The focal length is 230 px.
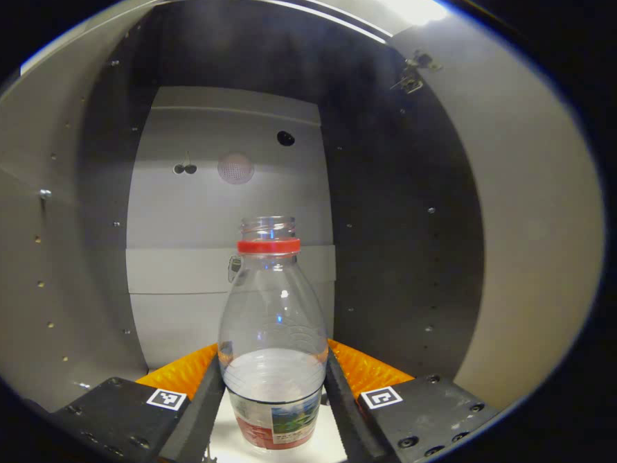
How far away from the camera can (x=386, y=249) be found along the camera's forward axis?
298 millimetres

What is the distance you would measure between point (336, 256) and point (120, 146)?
1.321 ft

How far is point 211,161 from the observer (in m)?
0.322

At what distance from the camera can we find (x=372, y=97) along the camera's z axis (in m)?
0.290

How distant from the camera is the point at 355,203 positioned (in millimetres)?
358

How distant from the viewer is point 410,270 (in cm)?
25.8

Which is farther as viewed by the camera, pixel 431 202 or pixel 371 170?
pixel 371 170

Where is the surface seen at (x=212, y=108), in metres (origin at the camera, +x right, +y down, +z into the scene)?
(-0.168, -0.269, 0.331)

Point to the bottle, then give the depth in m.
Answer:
(273, 345), 0.089 m

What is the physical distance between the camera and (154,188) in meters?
0.275

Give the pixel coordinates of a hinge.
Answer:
[413,71]

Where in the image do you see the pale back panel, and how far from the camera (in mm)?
(225, 206), 325 mm

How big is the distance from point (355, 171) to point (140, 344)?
478 millimetres

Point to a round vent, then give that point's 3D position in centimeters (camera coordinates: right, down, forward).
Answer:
(236, 167), at (-11.7, -12.3, 34.1)

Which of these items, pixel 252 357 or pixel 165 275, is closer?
pixel 252 357

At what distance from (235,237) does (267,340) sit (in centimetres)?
26.0

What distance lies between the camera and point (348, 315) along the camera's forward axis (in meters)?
0.361

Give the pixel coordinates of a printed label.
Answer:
(277,425)

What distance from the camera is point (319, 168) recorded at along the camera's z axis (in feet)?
1.377

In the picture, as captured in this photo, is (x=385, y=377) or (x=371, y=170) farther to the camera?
(x=371, y=170)

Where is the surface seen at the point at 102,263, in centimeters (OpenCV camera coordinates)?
(-22.2, 3.8, 16.1)

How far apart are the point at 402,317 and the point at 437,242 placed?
0.394 ft

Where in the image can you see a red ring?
(268, 246)
